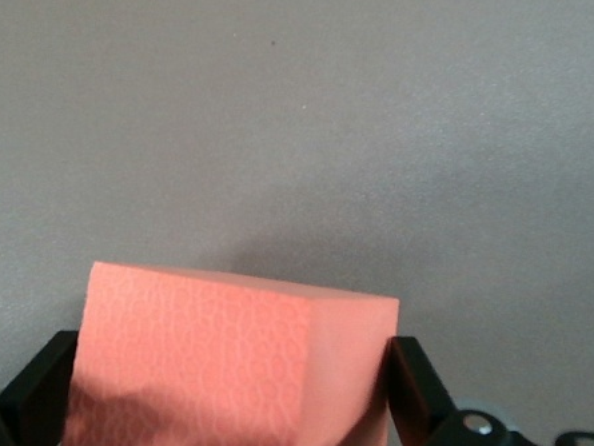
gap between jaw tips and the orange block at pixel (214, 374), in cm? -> 6.3
